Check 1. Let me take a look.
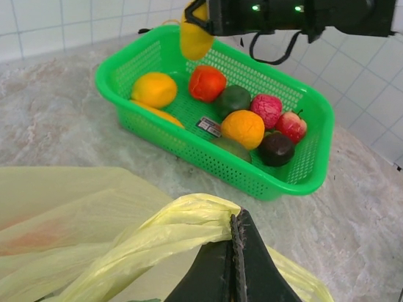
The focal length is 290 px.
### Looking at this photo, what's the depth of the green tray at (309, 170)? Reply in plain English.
The depth of the green tray at (309, 170) is 17 inches.

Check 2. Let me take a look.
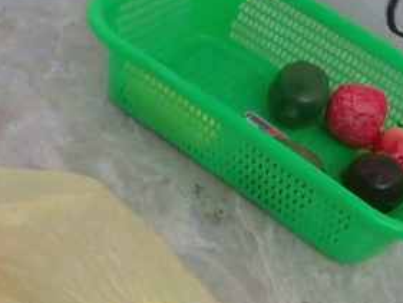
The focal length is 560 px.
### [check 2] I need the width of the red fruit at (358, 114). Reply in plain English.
A grasp on the red fruit at (358, 114) requires a jaw opening of about 2 inches.

